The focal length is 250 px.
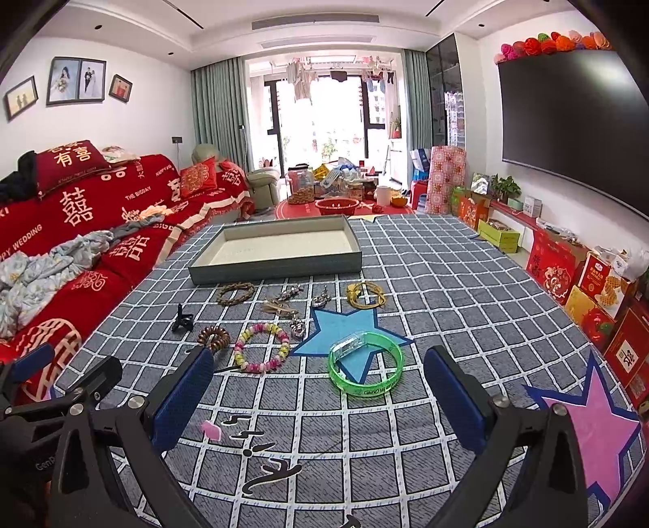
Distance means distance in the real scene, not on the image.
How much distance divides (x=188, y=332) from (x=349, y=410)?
225 millimetres

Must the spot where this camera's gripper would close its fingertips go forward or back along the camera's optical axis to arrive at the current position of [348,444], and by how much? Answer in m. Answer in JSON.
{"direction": "forward", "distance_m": 0.033}

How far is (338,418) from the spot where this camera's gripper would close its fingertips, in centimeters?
9.9

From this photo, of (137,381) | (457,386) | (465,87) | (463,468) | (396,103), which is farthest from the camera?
(396,103)

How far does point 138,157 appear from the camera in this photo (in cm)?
149.9

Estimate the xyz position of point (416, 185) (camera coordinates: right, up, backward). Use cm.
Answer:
(115.7, 108.6, -263.3)

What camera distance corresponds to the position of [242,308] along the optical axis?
0.334 metres

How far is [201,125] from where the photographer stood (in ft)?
9.327

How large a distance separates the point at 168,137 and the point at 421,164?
317.8cm

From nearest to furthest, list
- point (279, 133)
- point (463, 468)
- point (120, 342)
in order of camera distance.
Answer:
point (463, 468) → point (120, 342) → point (279, 133)

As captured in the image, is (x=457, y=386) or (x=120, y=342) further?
(x=120, y=342)

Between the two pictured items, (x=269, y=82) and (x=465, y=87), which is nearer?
(x=465, y=87)

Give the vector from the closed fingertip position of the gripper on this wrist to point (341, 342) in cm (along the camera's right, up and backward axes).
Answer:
(2.3, -2.9, -11.7)

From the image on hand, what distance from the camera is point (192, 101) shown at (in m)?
2.625

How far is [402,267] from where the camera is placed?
15.90 inches

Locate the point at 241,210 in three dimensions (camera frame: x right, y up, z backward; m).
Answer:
(-0.776, 0.672, -2.385)

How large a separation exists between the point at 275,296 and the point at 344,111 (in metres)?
4.786

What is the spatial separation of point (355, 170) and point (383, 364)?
1466mm

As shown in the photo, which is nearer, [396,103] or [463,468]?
[463,468]

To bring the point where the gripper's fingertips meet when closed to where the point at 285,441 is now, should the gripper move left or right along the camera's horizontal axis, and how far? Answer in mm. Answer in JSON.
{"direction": "left", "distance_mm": 27}

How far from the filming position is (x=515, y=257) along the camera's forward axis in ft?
5.008

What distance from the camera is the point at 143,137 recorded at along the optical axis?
5.866ft

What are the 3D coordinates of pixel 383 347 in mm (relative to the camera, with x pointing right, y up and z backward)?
(70, -74, -253)

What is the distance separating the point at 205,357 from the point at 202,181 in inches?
93.74

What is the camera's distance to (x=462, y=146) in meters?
2.210

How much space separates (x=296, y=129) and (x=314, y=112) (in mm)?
493

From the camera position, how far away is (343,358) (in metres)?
0.247
